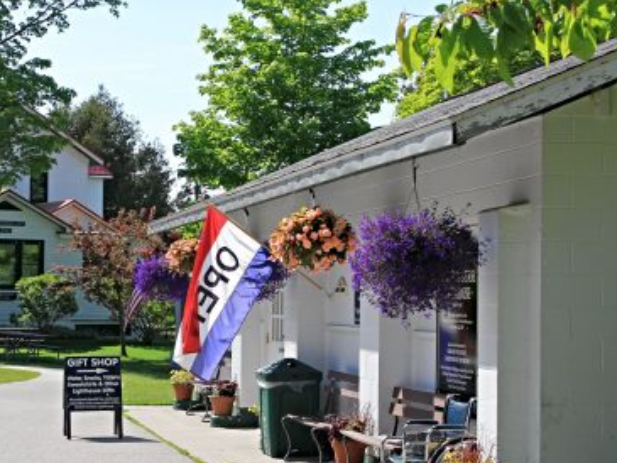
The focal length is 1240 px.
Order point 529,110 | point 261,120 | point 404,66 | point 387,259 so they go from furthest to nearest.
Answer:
point 261,120 → point 387,259 → point 529,110 → point 404,66

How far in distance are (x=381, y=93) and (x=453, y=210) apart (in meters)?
28.6

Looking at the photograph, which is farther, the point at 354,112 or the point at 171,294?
the point at 354,112

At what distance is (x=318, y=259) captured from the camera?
497 inches

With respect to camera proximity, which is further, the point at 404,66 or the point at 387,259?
the point at 387,259

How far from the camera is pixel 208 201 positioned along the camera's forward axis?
17724mm

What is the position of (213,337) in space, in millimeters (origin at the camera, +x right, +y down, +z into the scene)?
(-1043, 1165, 13634)

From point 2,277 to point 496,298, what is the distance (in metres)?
39.0

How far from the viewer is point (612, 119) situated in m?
9.64

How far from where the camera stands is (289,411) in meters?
14.6

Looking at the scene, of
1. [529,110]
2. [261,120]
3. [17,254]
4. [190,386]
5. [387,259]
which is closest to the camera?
[529,110]

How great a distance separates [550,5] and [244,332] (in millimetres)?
12233

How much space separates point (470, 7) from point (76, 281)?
1306 inches

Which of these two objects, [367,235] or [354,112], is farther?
[354,112]

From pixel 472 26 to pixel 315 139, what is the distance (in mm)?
31622

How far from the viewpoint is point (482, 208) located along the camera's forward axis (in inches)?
424

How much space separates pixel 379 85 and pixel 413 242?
2965cm

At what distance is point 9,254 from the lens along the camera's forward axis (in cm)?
4682

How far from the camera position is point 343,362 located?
15.4 meters

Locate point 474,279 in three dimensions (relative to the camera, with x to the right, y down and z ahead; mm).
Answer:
(1508, 441, 11443)

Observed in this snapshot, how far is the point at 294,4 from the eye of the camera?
39.4 meters

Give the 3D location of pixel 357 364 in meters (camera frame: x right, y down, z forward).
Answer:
(0.59, 1.60, 15.03)

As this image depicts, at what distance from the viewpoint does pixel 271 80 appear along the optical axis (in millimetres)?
38210
